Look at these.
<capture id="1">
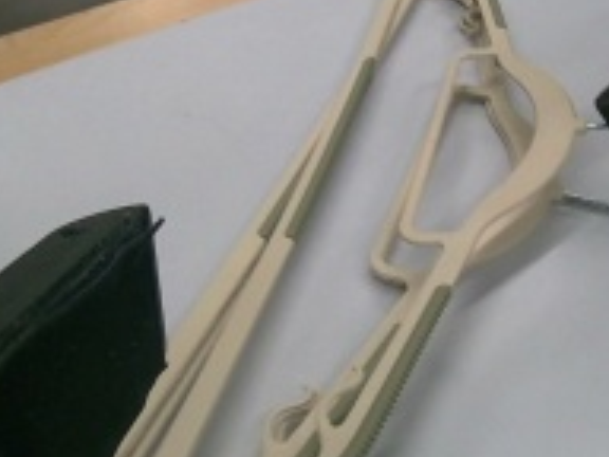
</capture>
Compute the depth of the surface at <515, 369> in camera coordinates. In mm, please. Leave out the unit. 264
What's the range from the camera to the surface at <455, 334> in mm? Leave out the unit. 278
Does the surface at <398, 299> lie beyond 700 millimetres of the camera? Nope.
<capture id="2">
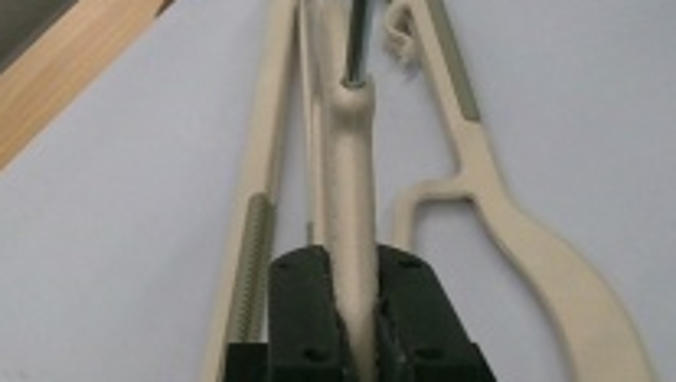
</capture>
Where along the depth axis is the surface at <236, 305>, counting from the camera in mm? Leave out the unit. 233
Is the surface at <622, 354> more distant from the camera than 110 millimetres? Yep.
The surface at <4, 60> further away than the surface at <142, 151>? Yep.
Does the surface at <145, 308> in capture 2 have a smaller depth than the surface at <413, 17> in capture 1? Yep.
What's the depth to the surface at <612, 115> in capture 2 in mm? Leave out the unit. 251
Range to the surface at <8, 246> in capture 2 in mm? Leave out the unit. 282
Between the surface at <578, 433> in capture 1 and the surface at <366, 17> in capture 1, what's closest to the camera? surface at <578, 433> in capture 1
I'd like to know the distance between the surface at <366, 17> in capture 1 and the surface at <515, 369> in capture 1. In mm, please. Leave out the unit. 289
